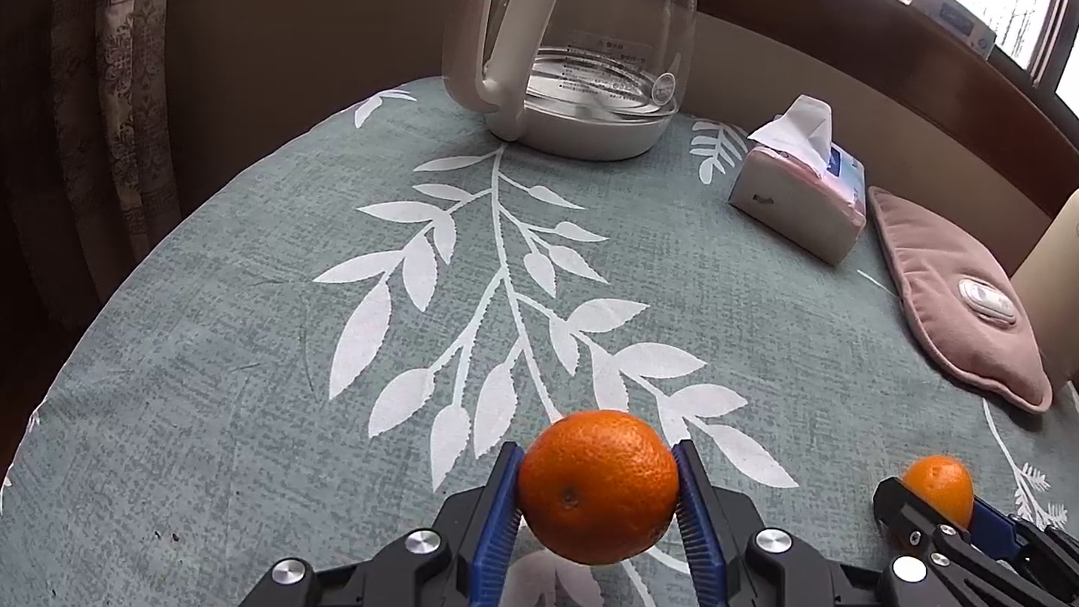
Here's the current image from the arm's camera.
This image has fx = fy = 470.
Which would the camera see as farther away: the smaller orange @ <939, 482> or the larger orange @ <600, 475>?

smaller orange

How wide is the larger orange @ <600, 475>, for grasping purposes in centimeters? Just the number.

4

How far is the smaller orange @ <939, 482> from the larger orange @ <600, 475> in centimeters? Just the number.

15

